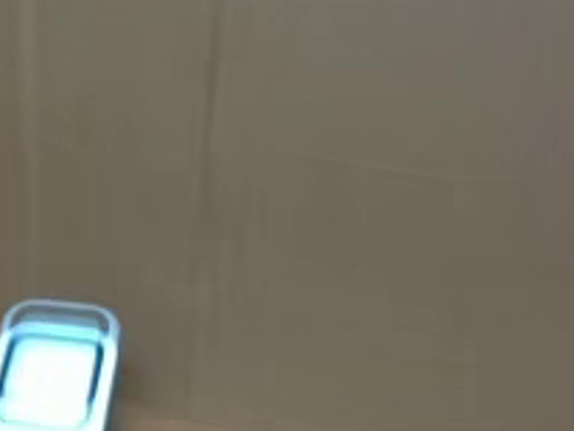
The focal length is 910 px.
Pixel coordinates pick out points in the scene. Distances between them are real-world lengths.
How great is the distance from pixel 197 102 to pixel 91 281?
0.587ft

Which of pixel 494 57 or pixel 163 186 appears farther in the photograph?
pixel 163 186

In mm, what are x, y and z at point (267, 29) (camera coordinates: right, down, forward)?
(-16, -120, 612)

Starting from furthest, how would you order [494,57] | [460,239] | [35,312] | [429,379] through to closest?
[35,312]
[429,379]
[460,239]
[494,57]

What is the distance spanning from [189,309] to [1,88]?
0.733ft

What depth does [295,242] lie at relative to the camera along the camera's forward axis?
0.67 meters

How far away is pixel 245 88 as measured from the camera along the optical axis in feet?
2.07

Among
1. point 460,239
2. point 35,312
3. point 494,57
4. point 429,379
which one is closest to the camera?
point 494,57

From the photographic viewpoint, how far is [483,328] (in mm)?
663

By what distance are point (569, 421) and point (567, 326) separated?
0.07 m

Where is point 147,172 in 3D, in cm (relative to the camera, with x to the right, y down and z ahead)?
(-10.4, -3.2, 67.2)

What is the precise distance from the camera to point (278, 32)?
61.1 cm

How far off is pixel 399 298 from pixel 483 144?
12.3cm

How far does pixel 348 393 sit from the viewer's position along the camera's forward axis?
70.7 centimetres

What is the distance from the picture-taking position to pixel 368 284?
2.192 ft

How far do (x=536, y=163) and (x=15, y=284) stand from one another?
40.6cm

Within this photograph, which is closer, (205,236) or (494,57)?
(494,57)

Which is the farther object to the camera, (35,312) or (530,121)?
(35,312)

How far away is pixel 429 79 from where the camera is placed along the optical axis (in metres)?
0.60

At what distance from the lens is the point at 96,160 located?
676mm

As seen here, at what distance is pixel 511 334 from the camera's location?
65.9 cm

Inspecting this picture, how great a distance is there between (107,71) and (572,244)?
32.8cm

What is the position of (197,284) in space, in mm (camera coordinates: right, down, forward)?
(-70, 53, 699)
